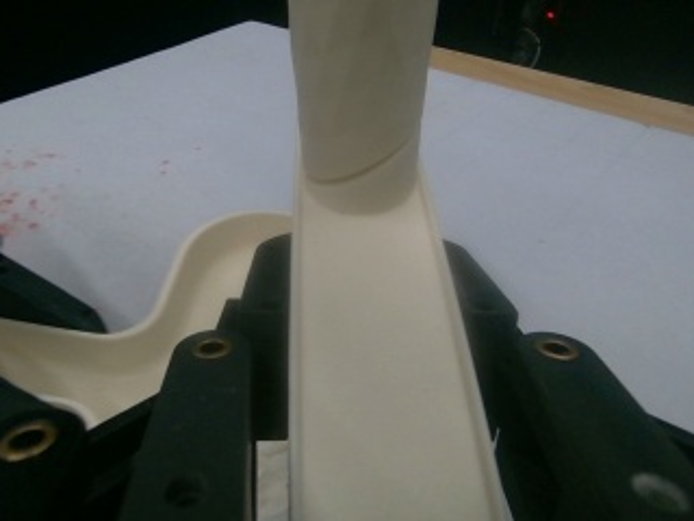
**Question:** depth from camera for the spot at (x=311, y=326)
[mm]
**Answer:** 79mm

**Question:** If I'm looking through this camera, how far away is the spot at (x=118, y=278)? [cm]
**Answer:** 20.7cm

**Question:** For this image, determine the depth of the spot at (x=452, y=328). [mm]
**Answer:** 79mm

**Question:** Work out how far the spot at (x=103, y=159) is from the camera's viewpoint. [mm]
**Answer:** 288mm

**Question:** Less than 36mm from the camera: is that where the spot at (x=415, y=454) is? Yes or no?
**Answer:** No

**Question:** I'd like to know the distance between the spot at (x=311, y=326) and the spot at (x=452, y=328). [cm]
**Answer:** 2.3cm

